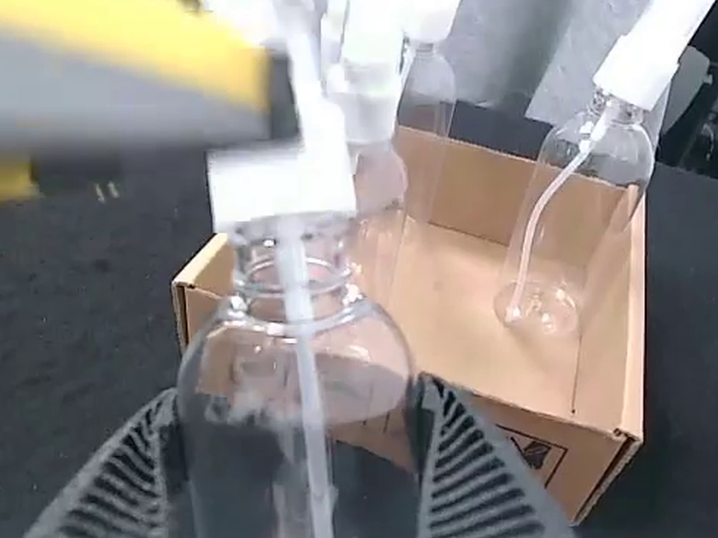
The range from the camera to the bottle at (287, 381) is 9.2 cm.
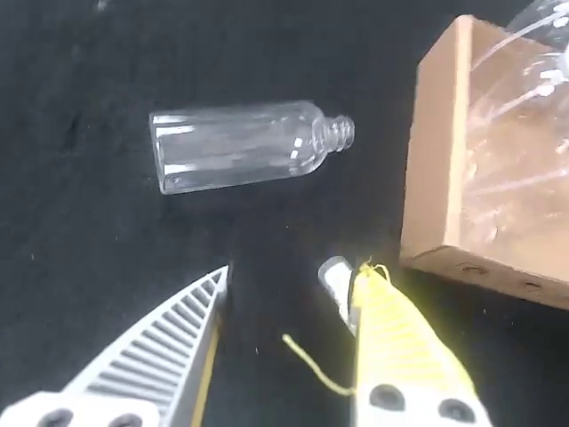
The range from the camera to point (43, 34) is 25.3 cm.
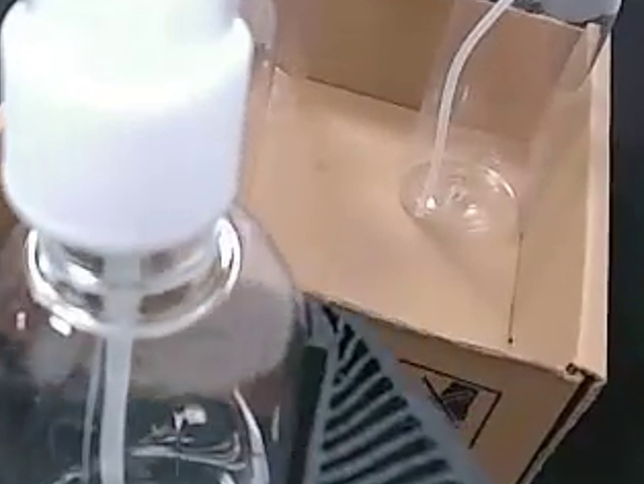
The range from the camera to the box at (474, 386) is 21.7 cm.
